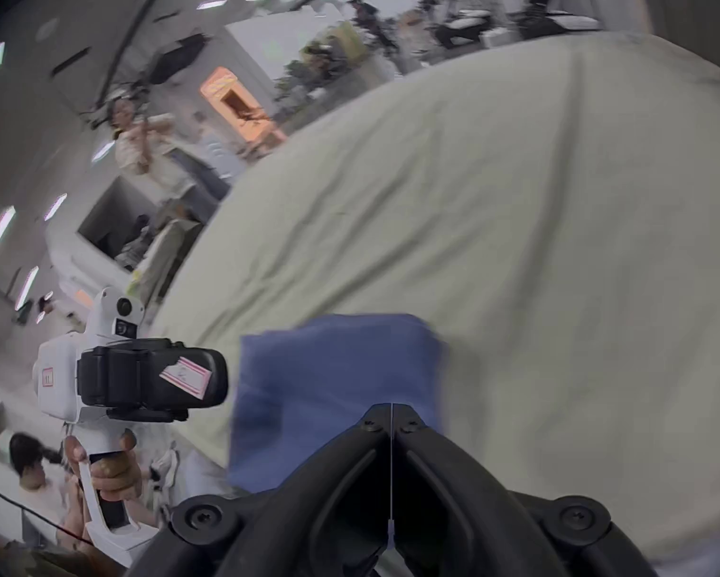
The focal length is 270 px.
(1) Which is nearer to the camera, would you say: point (x=376, y=298) or point (x=357, y=187)?
Solution: Of point (x=376, y=298) and point (x=357, y=187), the one in front from the camera's view is point (x=376, y=298).
(2) What is the distance between point (x=399, y=194) and point (x=448, y=447), measured point to point? Measure in centimetres.
Solution: In the real scene, point (x=399, y=194) and point (x=448, y=447) are separated by 33.0 cm, point to point.
(3) Which sits in front relative to the camera, point (x=546, y=407) or point (x=448, y=447)?
Solution: Between point (x=546, y=407) and point (x=448, y=447), the one more in the foreground is point (x=448, y=447).
(4) What's the camera's distance to point (x=411, y=293)? Measure in centimetres.
Solution: The estimated depth of point (x=411, y=293) from the camera is 25.0 cm.
(5) Okay, point (x=541, y=337) versus point (x=399, y=194): which one's closer to the camera?
Solution: Out of point (x=541, y=337) and point (x=399, y=194), closest to the camera is point (x=541, y=337).
(6) What's the spatial distance between point (x=411, y=293) and point (x=376, y=298)? Measure in centimetres.
Solution: The vector from point (x=411, y=293) to point (x=376, y=298) has a length of 3.9 cm.
